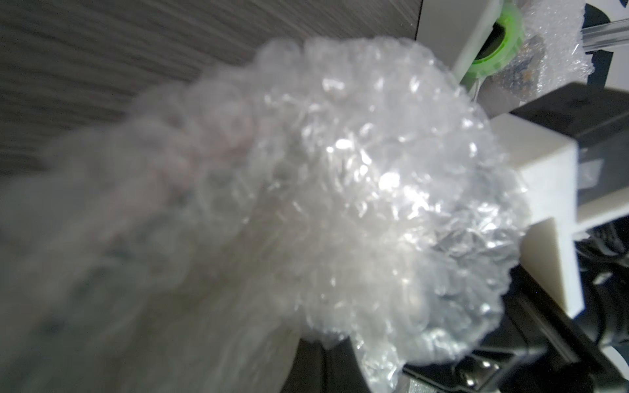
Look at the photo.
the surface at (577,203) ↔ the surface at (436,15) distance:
0.151 m
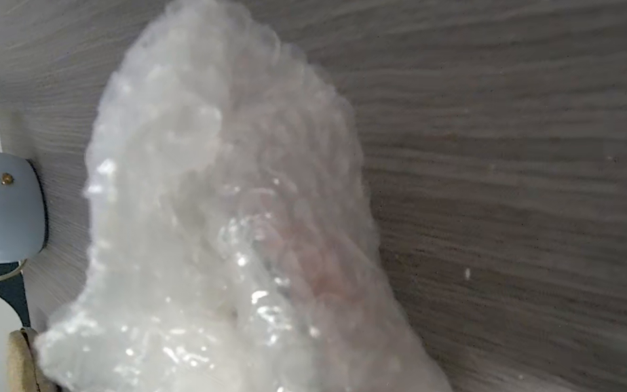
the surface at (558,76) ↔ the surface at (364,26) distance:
0.059 m
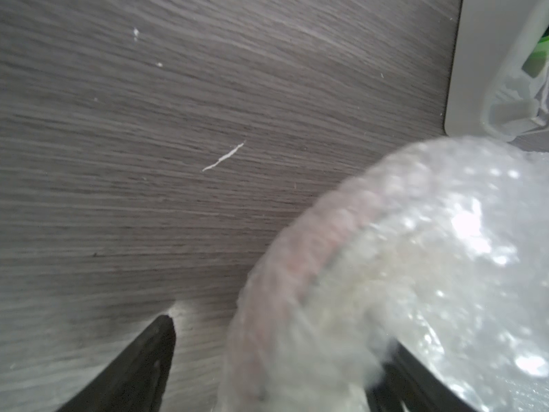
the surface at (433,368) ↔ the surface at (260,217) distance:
0.083 m
